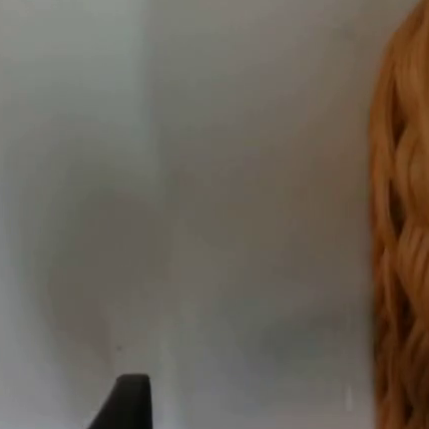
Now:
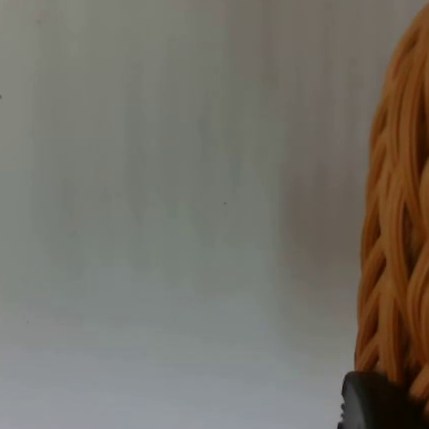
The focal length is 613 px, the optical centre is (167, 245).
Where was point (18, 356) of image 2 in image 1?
out of view
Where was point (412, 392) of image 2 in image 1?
on the gripper
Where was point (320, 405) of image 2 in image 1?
out of view
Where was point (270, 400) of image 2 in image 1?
out of view
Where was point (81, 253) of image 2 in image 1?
out of view
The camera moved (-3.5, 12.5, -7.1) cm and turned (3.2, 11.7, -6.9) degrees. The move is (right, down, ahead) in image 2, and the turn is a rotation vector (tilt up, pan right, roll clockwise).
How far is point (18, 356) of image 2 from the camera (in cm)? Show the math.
Same point in image 1: out of view, so can't triangulate
Depth: about 21.8 cm
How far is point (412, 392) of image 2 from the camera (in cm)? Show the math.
Same point in image 1: it moves with the camera, so can't triangulate
Depth: about 12.2 cm
